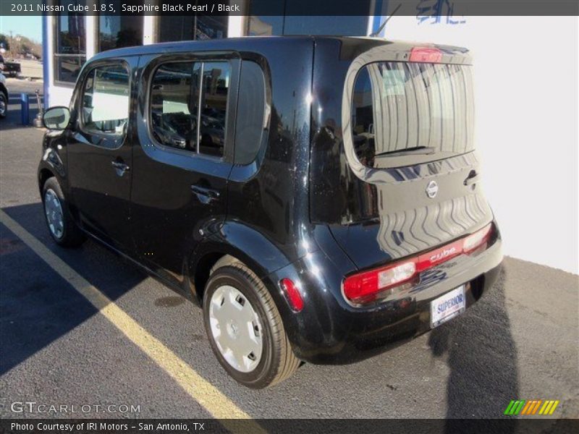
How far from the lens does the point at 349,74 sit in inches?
87.3

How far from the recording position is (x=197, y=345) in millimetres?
3111

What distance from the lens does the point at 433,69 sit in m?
2.61

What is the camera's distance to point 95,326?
329 centimetres

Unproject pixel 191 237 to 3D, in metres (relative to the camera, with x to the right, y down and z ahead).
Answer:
(-0.58, 0.12, 2.86)

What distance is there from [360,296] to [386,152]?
2.37ft

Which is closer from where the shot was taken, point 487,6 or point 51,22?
point 487,6

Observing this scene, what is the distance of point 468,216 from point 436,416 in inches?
44.5

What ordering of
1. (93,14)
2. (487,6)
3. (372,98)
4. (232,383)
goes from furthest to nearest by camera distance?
(93,14)
(487,6)
(232,383)
(372,98)

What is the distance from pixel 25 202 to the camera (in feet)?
19.8

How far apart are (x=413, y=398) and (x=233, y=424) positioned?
101 cm

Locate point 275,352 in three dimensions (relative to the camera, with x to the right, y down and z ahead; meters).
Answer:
(-0.07, 0.69, 2.44)

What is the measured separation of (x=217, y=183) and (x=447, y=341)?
73.8 inches

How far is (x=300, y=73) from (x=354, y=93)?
10.5 inches

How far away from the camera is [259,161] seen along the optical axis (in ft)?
8.00

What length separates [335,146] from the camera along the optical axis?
224 centimetres

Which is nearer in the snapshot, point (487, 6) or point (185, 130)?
point (185, 130)

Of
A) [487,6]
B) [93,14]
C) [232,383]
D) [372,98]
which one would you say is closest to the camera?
[372,98]

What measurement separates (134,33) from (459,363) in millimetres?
11672

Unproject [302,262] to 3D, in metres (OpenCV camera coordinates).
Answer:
(0.06, 0.21, 2.24)

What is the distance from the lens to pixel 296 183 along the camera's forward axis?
227 centimetres

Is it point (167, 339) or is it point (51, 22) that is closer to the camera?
point (167, 339)

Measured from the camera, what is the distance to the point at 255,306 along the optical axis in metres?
2.46
